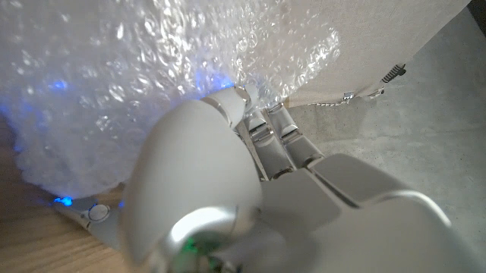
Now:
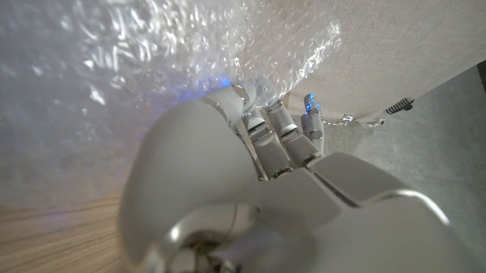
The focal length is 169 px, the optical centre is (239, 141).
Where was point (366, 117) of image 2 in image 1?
[365, 90]
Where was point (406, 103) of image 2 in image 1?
[399, 69]
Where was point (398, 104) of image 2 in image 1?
[391, 71]
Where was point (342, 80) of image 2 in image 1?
[332, 65]
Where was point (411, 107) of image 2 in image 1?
[404, 71]
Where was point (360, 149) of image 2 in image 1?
[366, 121]
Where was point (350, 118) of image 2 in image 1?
[350, 95]
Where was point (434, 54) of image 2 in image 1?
[407, 23]
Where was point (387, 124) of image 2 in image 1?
[388, 92]
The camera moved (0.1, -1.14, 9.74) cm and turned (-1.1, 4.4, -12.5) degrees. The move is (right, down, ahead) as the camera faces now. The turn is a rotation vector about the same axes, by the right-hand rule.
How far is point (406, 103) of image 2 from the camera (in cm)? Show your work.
Same point in image 1: (399, 69)
Lens distortion: small, but non-square pixels can throw off triangulation
Depth by eye ≈ 71.6 cm
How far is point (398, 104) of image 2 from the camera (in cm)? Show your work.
Same point in image 1: (391, 71)
Lens distortion: small, but non-square pixels can throw off triangulation
Depth by eye ≈ 74.1 cm
